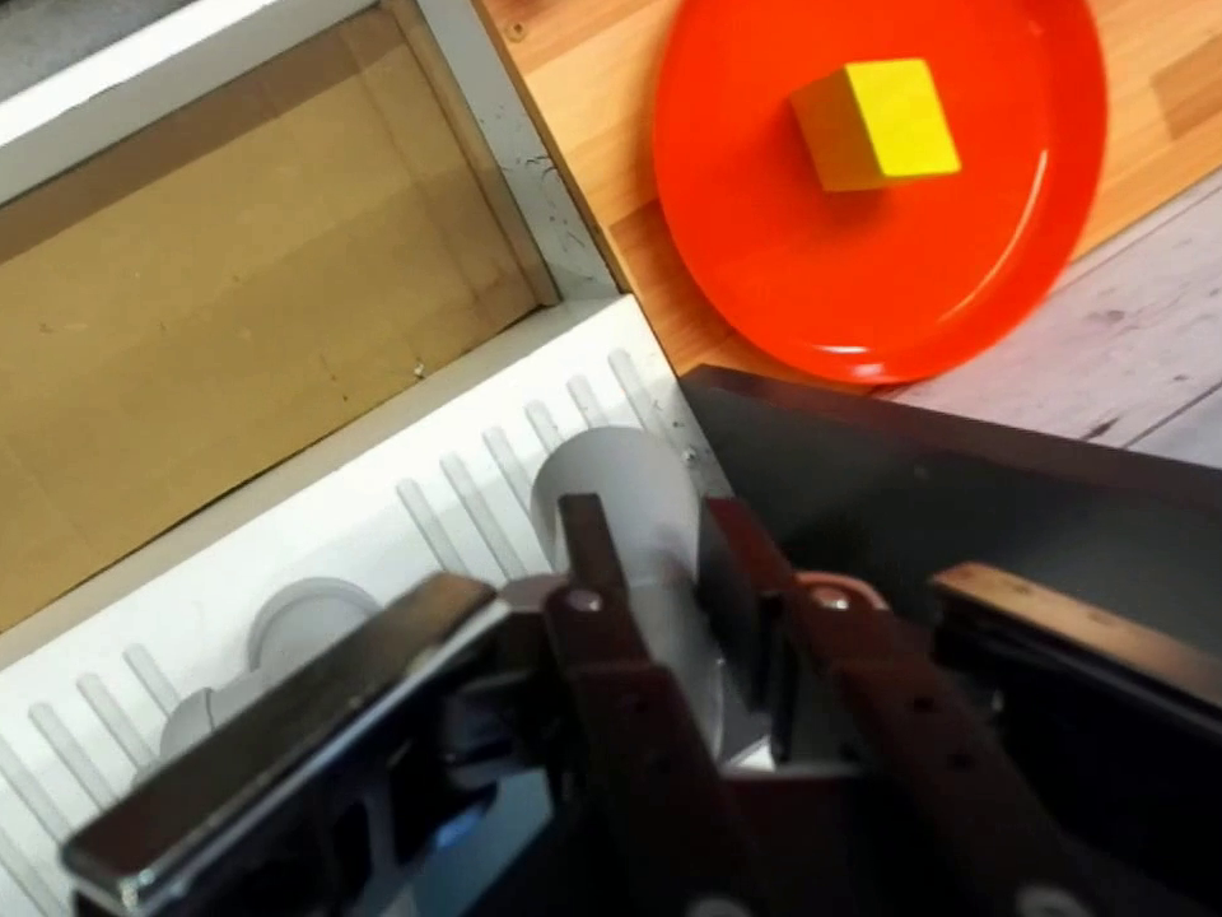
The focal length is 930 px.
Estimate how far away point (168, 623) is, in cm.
33.5
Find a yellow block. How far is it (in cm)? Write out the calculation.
Position in the image: (894, 126)
Edge pixels: (807, 149), (940, 105)
Size in pixels = sqrt((940 - 807)**2 + (149 - 105)**2) = 140 px
Actual size ~ 4.6 cm
Distance from the camera = focal length * actual size / size in pixels = 930 * 4.6 / 140 = 30.6 cm
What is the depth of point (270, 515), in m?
0.335
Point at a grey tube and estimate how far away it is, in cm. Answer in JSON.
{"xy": [666, 580], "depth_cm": 15.5}
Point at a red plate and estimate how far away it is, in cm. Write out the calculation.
Position in the image: (750, 274)
Edge pixels: (657, 193), (1095, 193)
Size in pixels = 1095 - 657 = 438 px
Actual size ~ 16.4 cm
Distance from the camera = focal length * actual size / size in pixels = 930 * 16.4 / 438 = 34.8 cm
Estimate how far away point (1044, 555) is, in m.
0.184
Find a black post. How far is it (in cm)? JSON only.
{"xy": [887, 489], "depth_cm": 23.2}
